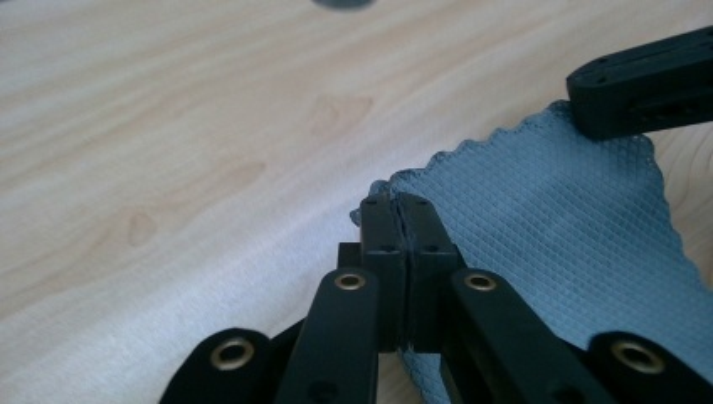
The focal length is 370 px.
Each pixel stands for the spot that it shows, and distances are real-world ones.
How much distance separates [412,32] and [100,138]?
0.592ft

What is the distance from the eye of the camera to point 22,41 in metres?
0.20

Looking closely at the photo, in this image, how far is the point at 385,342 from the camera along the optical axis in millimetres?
76

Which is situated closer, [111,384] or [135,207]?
[111,384]

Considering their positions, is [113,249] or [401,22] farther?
[401,22]

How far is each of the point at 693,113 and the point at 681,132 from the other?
4.63 inches

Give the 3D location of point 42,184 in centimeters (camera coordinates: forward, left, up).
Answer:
(15.9, 13.8, 0.8)

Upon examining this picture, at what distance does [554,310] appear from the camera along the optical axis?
0.11 meters

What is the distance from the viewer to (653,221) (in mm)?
116

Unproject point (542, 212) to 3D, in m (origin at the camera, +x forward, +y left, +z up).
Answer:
(0.112, -0.057, -0.003)

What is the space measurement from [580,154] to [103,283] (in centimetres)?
18.1

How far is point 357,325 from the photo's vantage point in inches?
2.38

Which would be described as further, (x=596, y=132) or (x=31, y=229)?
(x=31, y=229)

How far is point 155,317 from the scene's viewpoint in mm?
138

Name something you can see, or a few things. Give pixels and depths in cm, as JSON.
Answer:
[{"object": "cloth", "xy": [545, 228], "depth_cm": 11.2}]

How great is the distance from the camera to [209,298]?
0.14 metres

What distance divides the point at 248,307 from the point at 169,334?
30mm

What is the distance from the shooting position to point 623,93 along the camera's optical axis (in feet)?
0.39
